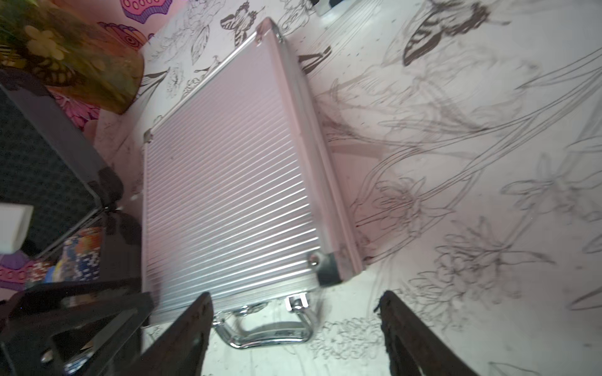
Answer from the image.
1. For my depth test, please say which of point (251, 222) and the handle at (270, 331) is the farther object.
the handle at (270, 331)
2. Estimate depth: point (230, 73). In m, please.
0.201 m
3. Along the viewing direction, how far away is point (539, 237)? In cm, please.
12.2 cm
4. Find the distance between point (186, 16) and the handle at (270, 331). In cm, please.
52.1 cm
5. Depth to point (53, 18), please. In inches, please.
14.0 in
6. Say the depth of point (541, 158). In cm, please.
12.7 cm
